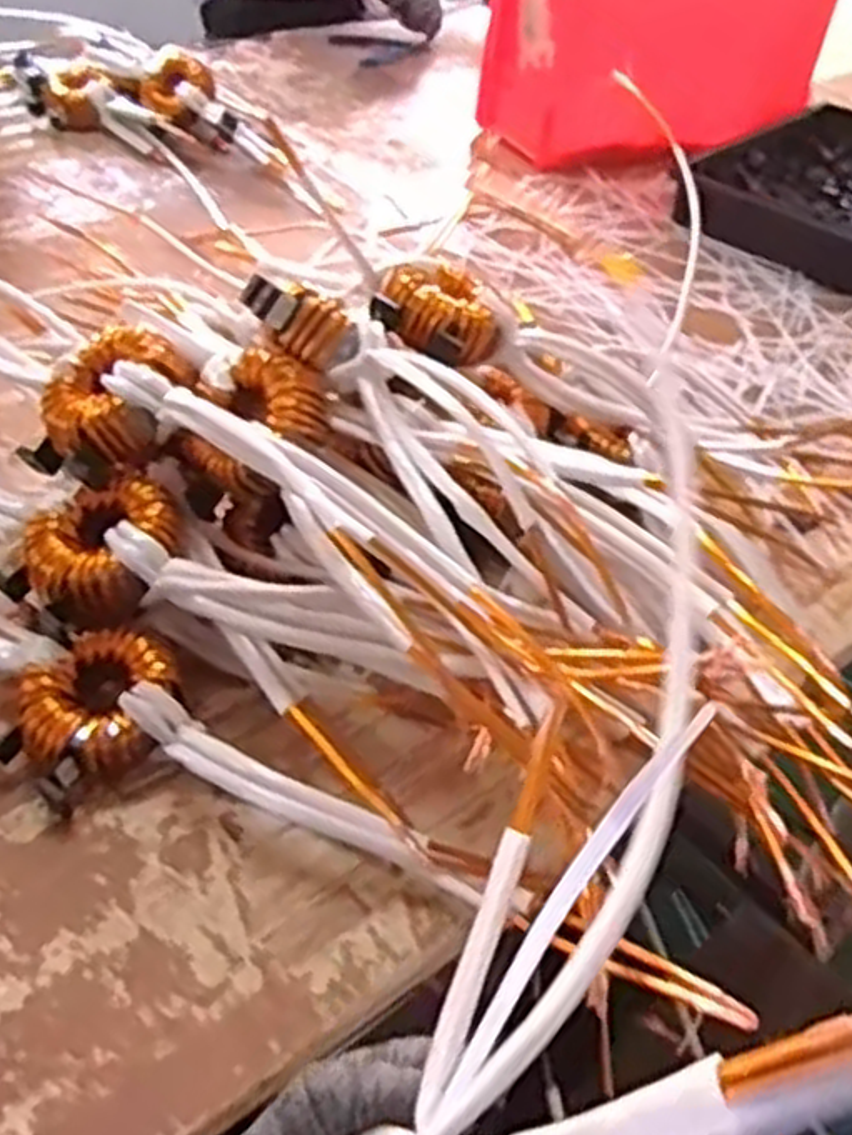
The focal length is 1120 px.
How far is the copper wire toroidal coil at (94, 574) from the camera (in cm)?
58.8
